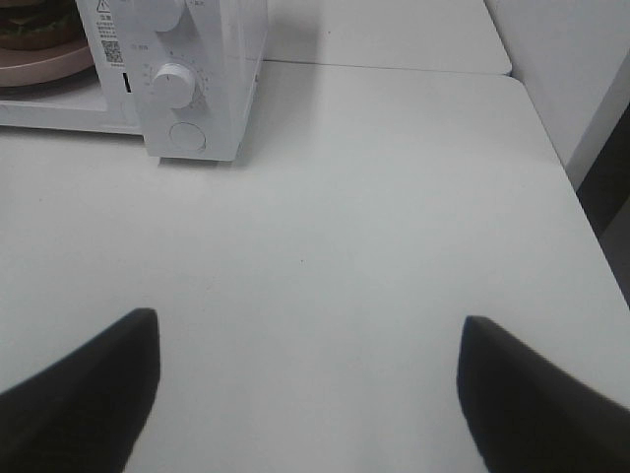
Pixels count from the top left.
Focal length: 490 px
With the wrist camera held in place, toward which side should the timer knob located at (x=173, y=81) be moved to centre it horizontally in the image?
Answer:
right
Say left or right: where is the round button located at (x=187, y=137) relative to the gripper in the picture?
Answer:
left
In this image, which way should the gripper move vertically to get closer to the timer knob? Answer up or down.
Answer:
up
